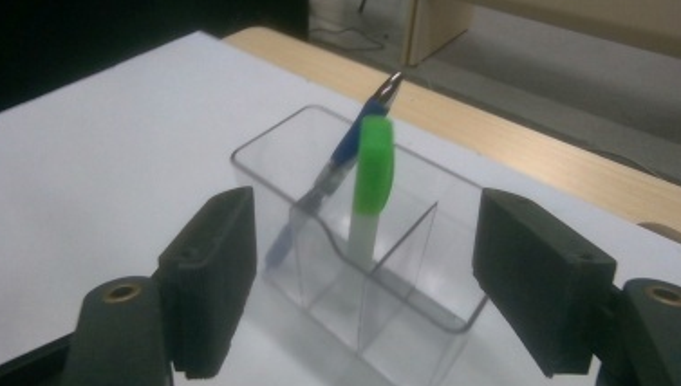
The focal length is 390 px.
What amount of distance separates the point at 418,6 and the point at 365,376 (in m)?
1.612

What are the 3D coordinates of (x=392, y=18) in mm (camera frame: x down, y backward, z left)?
(-934, -2092, -279)

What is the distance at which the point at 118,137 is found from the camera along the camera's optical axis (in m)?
0.352

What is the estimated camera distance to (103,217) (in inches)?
11.28

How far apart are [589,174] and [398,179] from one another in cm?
25.4

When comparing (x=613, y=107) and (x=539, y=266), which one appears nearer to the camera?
(x=539, y=266)

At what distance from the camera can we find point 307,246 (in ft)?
0.591

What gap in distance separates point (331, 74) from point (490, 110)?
1.273 m

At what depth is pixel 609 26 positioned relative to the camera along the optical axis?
128.1cm

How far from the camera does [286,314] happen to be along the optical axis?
0.238 m

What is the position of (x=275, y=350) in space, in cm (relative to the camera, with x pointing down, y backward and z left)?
(9.0, -22.3, 3.7)

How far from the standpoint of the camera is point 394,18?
2093mm

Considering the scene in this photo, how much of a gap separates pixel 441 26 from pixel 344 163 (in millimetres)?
1831

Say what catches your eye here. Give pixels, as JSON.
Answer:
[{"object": "organizer", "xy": [373, 269]}]

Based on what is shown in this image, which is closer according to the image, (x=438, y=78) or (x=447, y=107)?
(x=447, y=107)

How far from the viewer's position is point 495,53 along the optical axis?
1.916 meters

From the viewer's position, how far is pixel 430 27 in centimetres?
172.2

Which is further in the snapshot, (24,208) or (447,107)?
(447,107)
